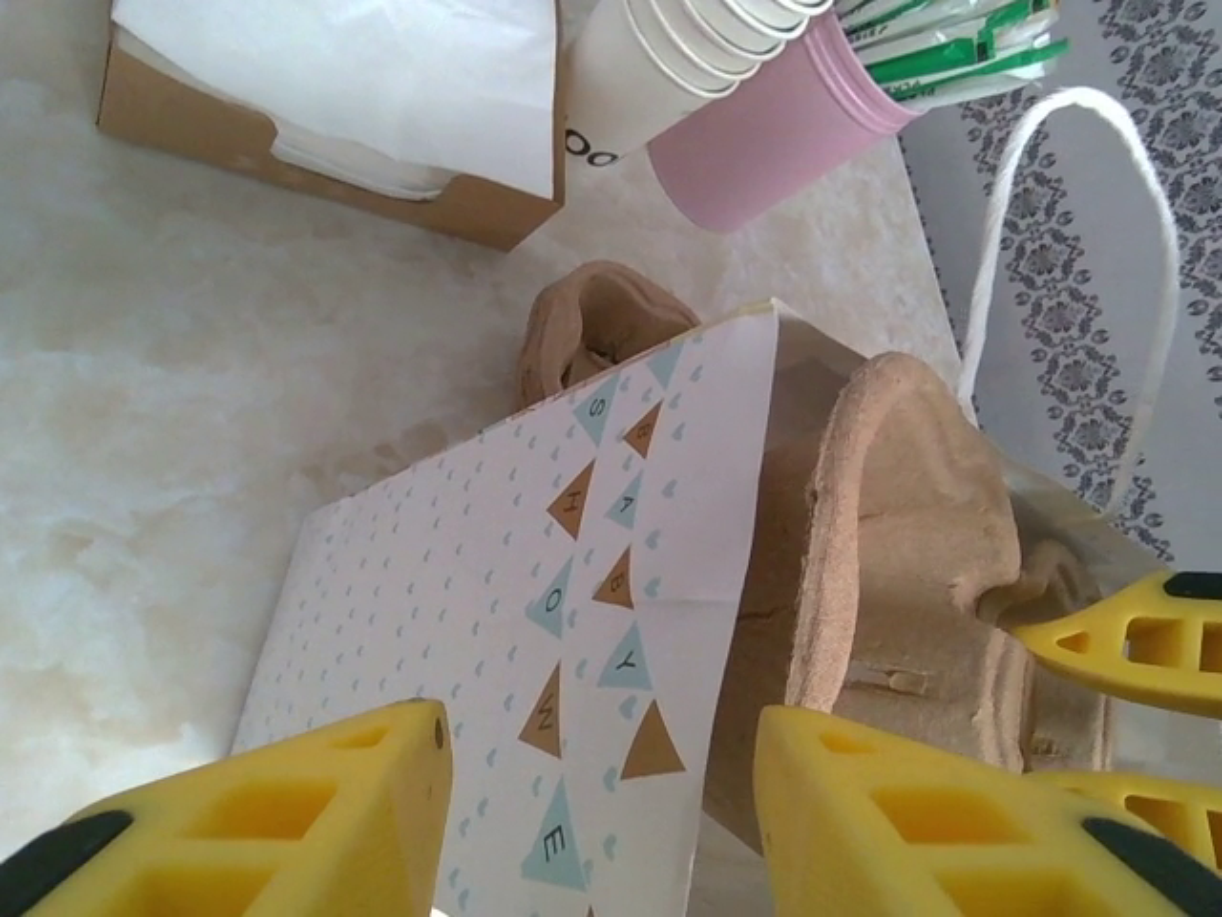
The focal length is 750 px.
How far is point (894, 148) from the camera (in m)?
0.75
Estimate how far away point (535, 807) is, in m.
0.13
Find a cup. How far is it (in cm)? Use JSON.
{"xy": [812, 109], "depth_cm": 44.1}
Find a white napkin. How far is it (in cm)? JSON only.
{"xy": [443, 85], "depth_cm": 37.5}
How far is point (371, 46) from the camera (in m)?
0.36
